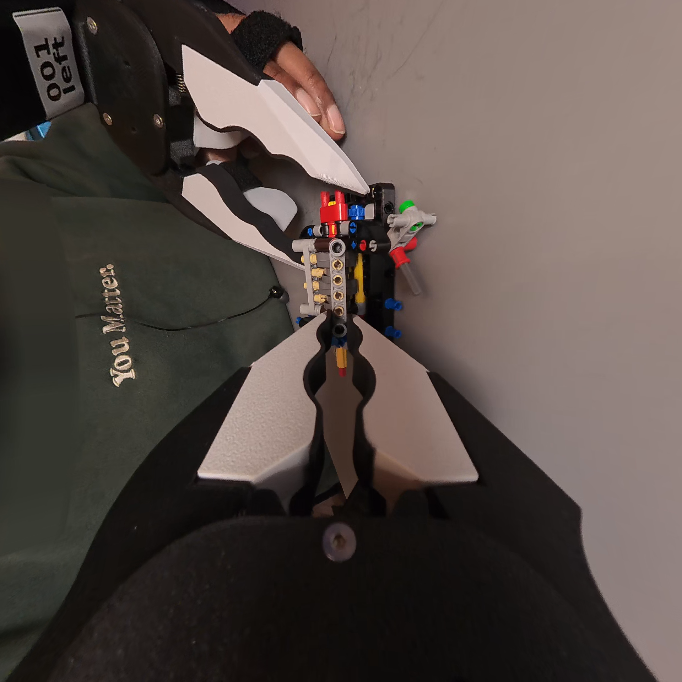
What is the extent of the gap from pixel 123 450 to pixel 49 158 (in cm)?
32.5

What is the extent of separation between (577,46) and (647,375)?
3.63 inches

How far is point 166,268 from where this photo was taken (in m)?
0.305

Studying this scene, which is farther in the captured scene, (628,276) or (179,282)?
(179,282)

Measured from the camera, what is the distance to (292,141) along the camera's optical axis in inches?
5.19

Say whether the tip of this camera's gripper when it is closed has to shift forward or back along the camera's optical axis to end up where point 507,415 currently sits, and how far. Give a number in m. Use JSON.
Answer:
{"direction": "back", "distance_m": 0.036}

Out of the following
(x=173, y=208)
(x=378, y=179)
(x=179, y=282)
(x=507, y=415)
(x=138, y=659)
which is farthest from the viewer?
(x=173, y=208)

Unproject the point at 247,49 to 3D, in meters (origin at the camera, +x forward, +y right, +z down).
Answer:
(0.134, -0.044, -0.136)

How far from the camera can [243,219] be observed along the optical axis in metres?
0.173

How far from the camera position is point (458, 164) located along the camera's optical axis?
0.113 metres

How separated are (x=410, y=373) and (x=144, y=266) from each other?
1.046 ft

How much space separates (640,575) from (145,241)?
416 millimetres

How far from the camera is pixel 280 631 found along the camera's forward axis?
4.0 centimetres

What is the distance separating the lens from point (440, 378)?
3.60 inches

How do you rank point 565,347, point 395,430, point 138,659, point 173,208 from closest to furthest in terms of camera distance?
point 138,659, point 395,430, point 565,347, point 173,208

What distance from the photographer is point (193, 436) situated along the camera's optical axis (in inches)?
2.85

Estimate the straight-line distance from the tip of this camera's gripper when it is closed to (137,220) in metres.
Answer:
0.300

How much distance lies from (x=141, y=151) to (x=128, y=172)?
23.7cm

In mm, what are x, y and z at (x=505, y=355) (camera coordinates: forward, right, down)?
(112, 65, 6)

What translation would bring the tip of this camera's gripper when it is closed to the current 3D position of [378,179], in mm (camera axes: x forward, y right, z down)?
(-1, 20, -71)

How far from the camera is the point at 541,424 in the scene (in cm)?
10.6

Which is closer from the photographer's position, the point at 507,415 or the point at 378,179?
the point at 507,415

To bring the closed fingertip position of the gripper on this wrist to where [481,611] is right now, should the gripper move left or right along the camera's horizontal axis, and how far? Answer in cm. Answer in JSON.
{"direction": "right", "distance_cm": 2.1}

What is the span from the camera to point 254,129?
0.448 feet

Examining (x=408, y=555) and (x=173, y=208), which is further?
(x=173, y=208)

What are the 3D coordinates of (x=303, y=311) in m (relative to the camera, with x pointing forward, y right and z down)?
(0.182, -0.024, -0.019)

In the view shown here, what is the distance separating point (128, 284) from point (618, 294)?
0.361 m
